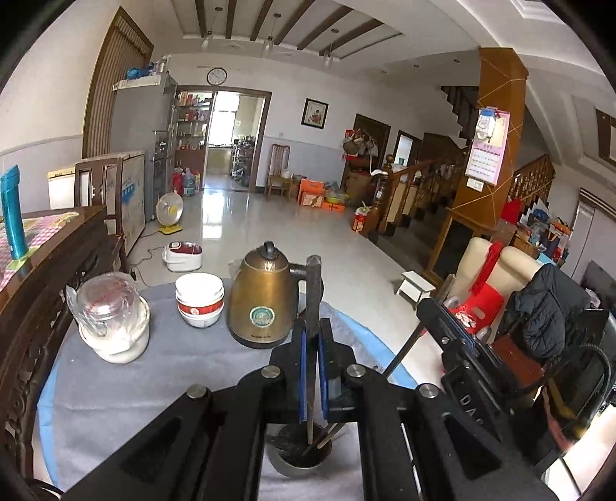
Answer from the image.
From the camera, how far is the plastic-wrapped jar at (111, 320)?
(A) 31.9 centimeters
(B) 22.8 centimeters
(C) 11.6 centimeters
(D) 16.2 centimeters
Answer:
(A)
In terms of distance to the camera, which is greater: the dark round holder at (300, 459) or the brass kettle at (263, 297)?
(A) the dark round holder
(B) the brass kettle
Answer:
(B)
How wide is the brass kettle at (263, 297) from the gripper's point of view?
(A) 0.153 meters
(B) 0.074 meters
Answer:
(A)
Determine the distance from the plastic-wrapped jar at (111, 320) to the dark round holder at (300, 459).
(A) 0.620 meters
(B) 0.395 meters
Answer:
(B)
